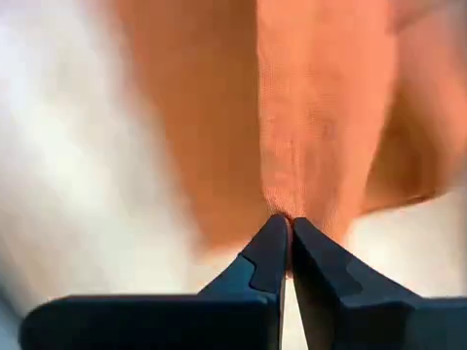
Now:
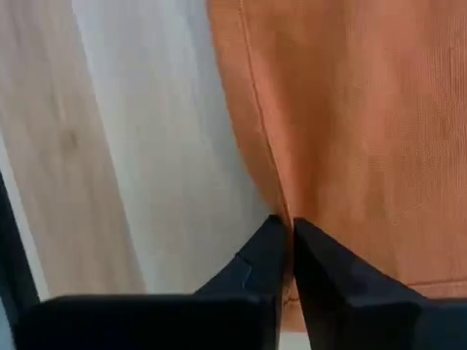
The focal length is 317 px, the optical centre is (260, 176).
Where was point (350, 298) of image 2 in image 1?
on the gripper
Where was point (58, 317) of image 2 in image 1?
on the gripper
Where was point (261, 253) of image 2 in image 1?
on the gripper
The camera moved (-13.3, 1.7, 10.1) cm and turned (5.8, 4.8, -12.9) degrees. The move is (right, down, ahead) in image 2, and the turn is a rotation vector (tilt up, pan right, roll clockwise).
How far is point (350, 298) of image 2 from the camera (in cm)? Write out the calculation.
Same point in image 1: it moves with the camera, so can't triangulate
Depth by eye ~ 5.7 cm
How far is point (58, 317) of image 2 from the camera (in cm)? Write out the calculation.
Same point in image 1: it moves with the camera, so can't triangulate
Depth by eye ~ 3.4 cm
